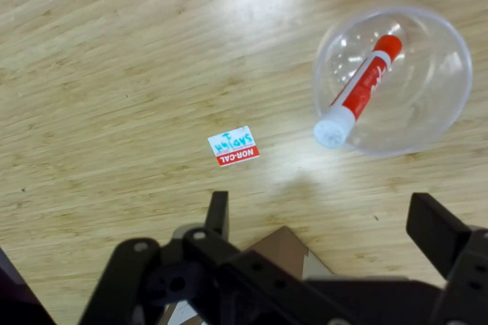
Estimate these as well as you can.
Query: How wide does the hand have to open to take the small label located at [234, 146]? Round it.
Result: 2 in
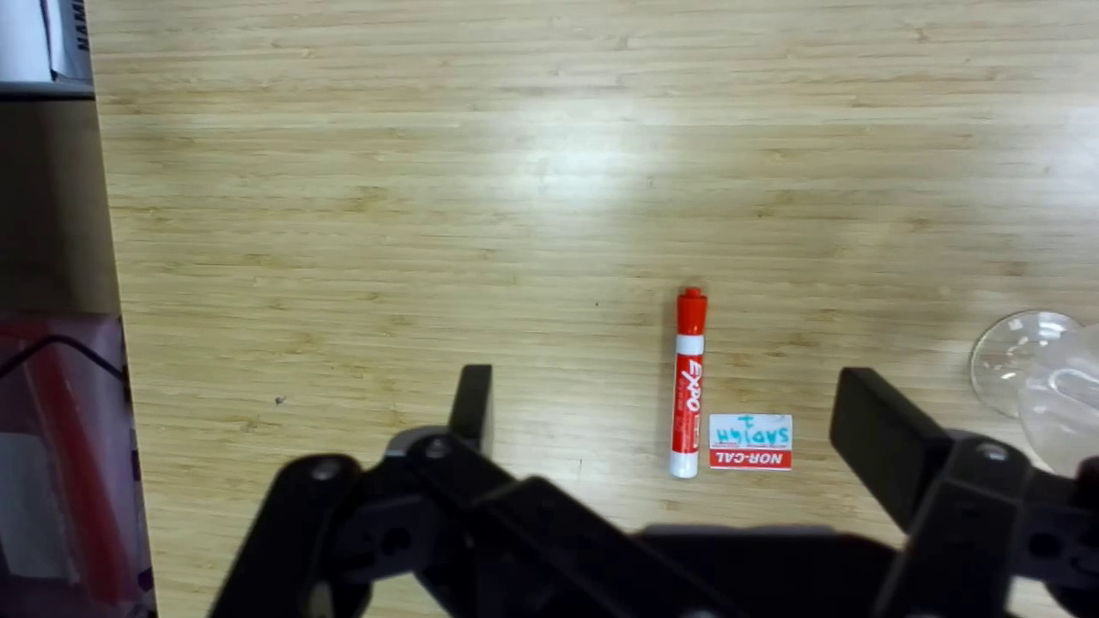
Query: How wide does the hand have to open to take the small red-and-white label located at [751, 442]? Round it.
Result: 2 in
